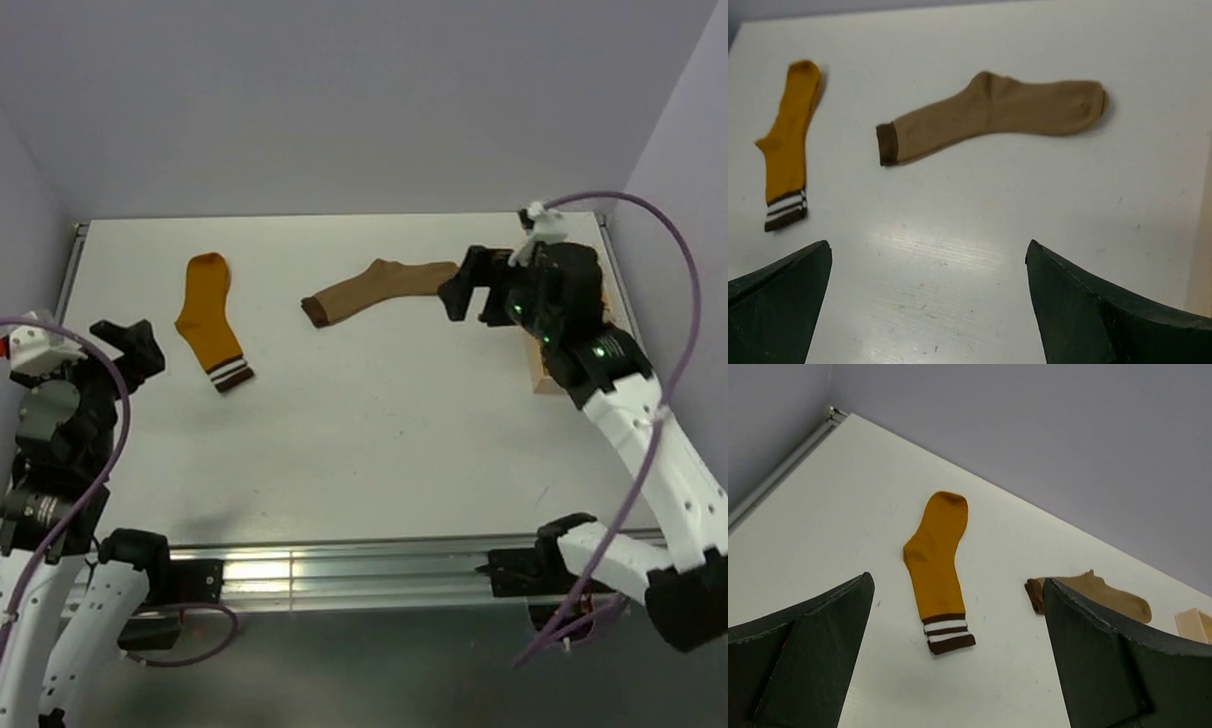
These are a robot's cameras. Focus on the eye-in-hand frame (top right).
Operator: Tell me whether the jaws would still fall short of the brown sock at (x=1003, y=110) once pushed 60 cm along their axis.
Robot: no
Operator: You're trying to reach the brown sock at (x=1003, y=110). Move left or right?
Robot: Pretty sure it's right.
